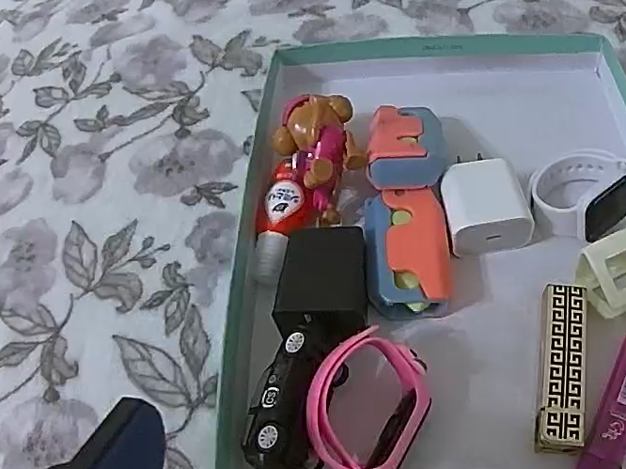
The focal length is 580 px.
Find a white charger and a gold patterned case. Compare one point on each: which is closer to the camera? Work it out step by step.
White charger: pixel (485, 209), depth ≈ 28.8 cm
Gold patterned case: pixel (563, 367), depth ≈ 24.9 cm
Depths: 24.9 < 28.8
Closer to the camera: gold patterned case
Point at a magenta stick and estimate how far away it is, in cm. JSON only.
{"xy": [615, 414], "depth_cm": 23.9}
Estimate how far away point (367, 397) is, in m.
0.262
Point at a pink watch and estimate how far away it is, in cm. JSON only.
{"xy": [375, 409], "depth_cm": 25.9}
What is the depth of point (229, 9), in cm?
45.9
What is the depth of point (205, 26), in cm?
44.7
